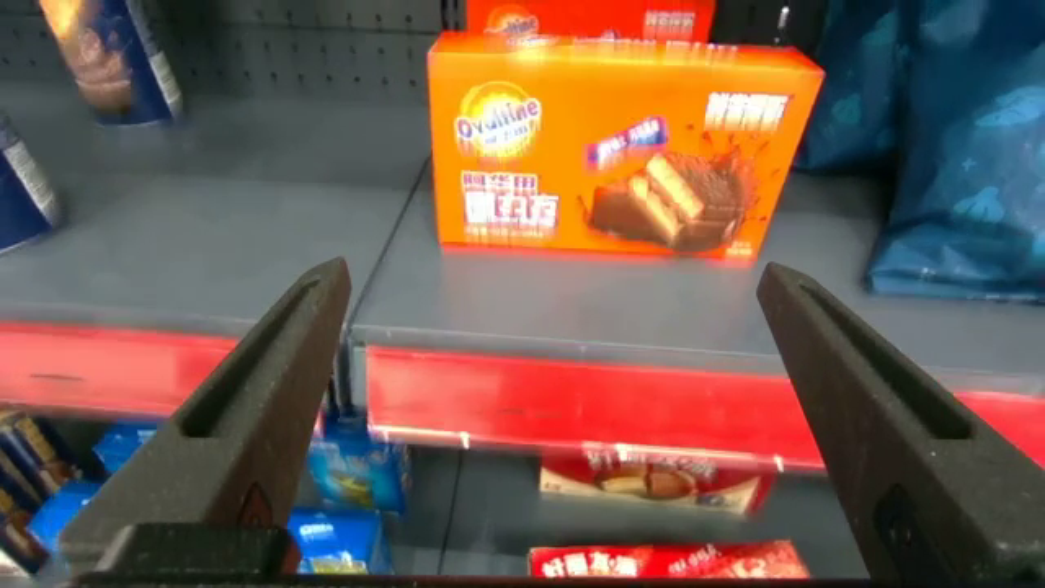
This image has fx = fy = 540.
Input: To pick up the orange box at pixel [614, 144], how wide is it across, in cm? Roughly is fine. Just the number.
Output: 11
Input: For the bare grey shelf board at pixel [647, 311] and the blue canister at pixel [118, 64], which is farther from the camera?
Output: blue canister
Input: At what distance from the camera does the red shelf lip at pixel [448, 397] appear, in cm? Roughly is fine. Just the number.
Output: 25
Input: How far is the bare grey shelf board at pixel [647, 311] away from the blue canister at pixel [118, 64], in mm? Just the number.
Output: 400
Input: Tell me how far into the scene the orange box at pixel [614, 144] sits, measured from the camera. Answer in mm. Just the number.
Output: 268
